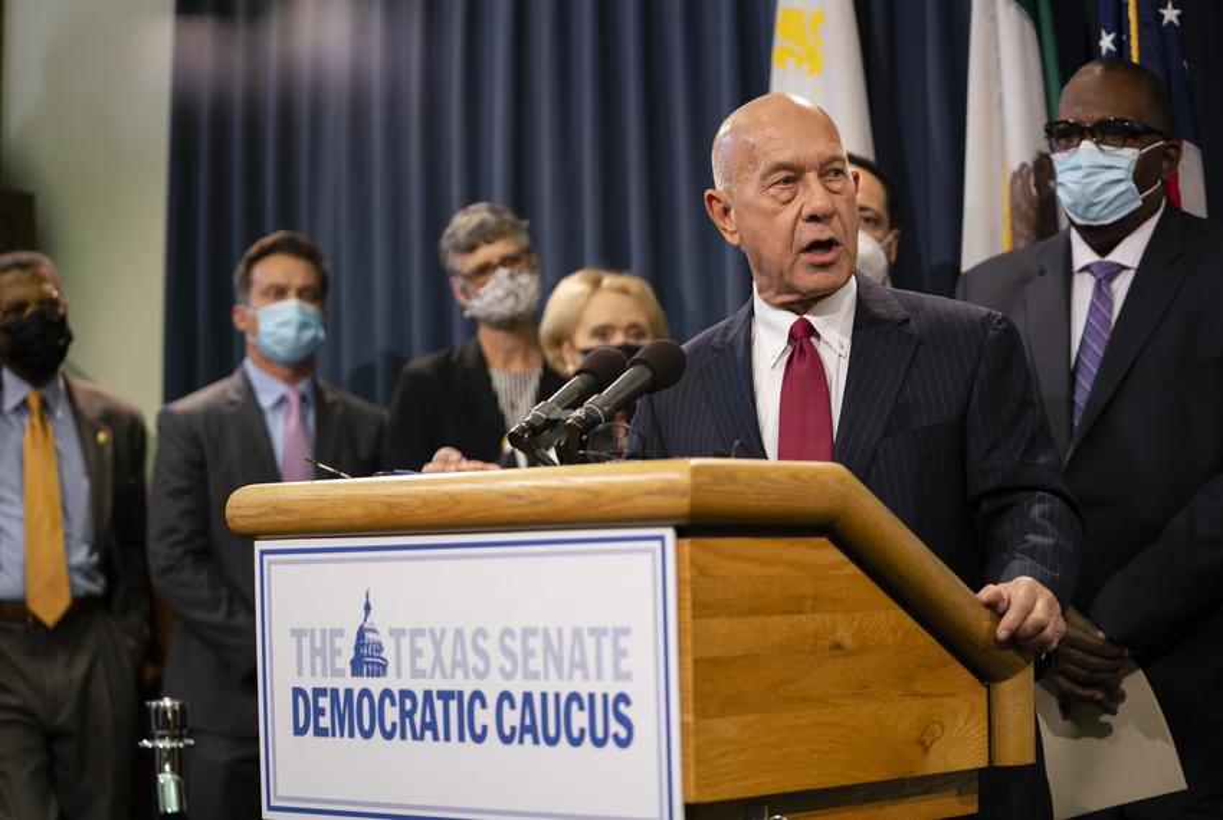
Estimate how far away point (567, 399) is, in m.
1.96
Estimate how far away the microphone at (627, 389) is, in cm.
200.8
